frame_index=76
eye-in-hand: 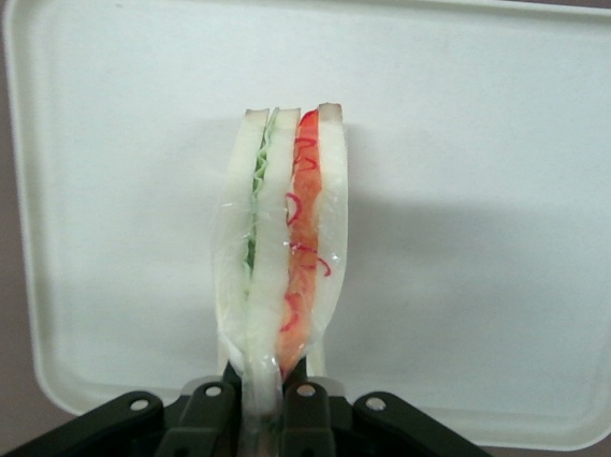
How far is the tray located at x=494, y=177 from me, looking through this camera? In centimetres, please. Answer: Somewhere near 24.0 cm.
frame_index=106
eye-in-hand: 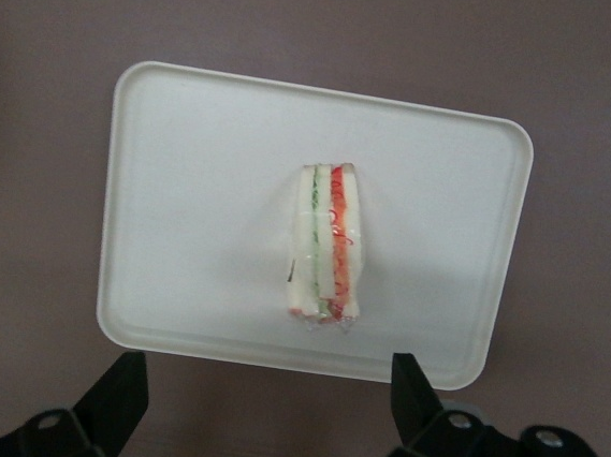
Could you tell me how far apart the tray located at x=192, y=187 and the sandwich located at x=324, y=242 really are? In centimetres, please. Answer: 13.9 cm
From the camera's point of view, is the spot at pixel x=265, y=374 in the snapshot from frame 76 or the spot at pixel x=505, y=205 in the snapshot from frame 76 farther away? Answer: the spot at pixel x=505, y=205 in the snapshot from frame 76
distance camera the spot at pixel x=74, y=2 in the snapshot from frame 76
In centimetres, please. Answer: 21.9 cm.
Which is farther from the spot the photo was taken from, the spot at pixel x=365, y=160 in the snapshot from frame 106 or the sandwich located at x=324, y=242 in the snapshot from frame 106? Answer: Probably the spot at pixel x=365, y=160 in the snapshot from frame 106.
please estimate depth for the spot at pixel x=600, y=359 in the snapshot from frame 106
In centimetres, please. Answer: Roughly 42.1 cm.
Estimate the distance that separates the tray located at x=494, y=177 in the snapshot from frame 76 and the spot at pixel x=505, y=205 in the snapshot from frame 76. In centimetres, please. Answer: About 1.8 cm.
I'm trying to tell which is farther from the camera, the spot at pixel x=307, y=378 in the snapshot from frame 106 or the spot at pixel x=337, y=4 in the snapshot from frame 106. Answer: Probably the spot at pixel x=307, y=378 in the snapshot from frame 106.
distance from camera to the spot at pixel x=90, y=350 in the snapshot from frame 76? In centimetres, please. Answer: It's roughly 27.1 cm from the lens.
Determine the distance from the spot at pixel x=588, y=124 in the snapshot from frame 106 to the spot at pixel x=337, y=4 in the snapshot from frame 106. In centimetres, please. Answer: approx 25.5 cm
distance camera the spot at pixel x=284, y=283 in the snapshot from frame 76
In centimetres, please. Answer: Roughly 13.7 cm from the viewpoint.
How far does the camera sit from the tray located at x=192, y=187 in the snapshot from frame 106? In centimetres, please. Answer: Approximately 38.3 cm.
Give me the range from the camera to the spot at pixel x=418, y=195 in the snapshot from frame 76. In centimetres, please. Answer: Maybe 24.0 cm.
